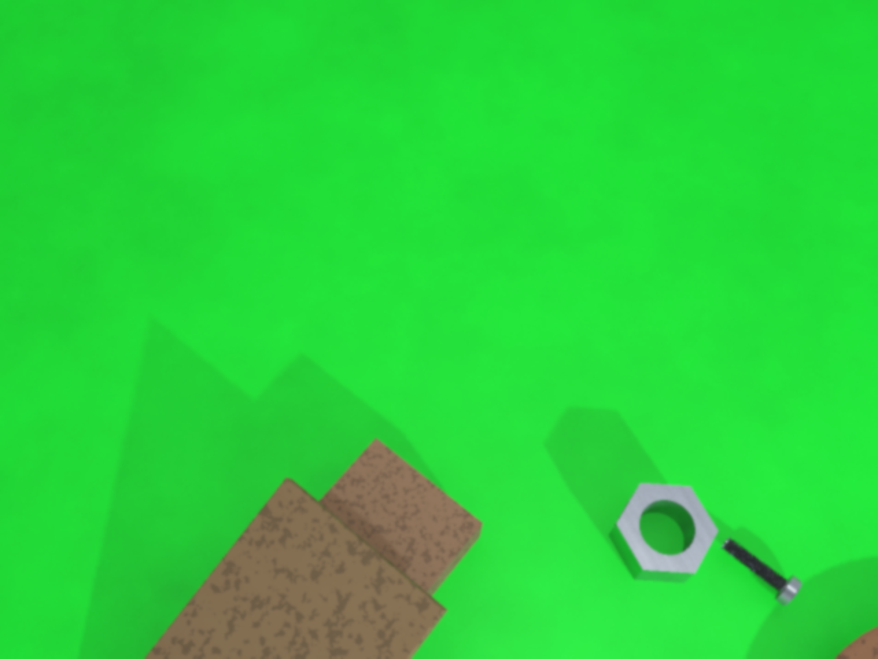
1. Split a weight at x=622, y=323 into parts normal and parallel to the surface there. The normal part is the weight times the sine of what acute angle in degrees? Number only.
90
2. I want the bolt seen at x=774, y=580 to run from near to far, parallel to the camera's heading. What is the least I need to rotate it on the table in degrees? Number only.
52
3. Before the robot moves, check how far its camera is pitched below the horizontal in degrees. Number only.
63
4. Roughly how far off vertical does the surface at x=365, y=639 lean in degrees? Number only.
74
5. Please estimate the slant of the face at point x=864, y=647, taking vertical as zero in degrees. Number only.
63
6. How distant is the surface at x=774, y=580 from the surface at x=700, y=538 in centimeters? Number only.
3
